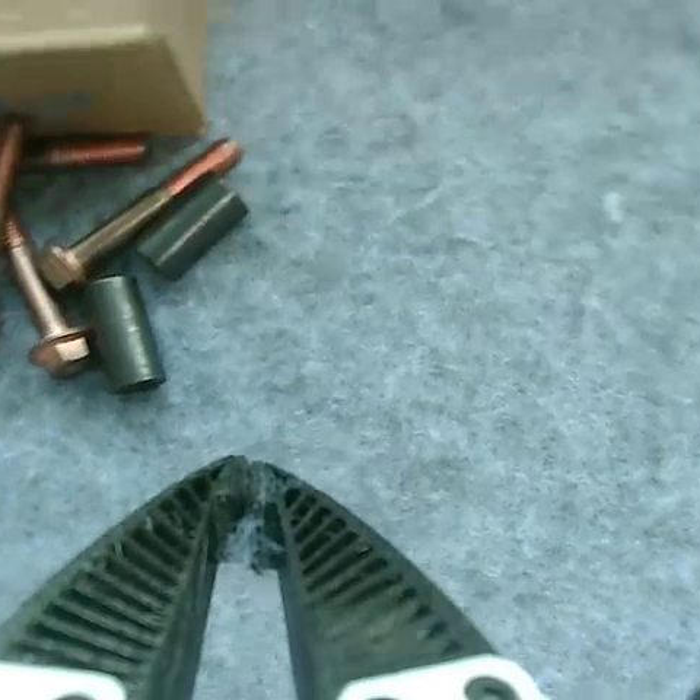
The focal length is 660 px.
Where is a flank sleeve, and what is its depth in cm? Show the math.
Location: (123, 334)
Edge pixels: (104, 277), (138, 389)
Apparent size = sqrt((138 - 104)**2 + (389 - 277)**2) = 117 px
True size ~ 3.6 cm
Depth = focal length * true size / apparent size = 660 * 3.6 / 117 = 20.3 cm
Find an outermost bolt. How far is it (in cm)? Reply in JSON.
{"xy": [139, 218], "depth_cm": 20.9}
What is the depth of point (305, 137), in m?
0.218
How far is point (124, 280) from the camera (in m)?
0.204
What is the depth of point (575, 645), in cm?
18.7
